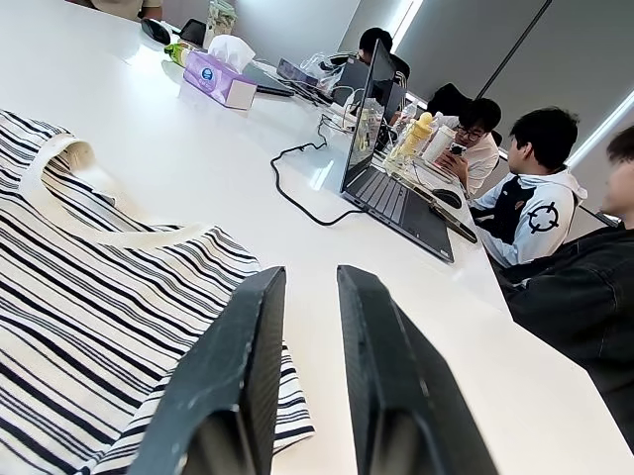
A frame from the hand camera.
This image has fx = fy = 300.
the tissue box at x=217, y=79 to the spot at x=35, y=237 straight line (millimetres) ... 549
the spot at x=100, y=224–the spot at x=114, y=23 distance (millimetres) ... 794
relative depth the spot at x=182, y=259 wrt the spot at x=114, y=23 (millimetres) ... -476
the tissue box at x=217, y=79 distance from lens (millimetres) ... 623
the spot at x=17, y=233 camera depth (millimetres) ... 197
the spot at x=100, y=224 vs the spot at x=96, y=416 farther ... spot at x=100, y=224
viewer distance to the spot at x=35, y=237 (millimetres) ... 202
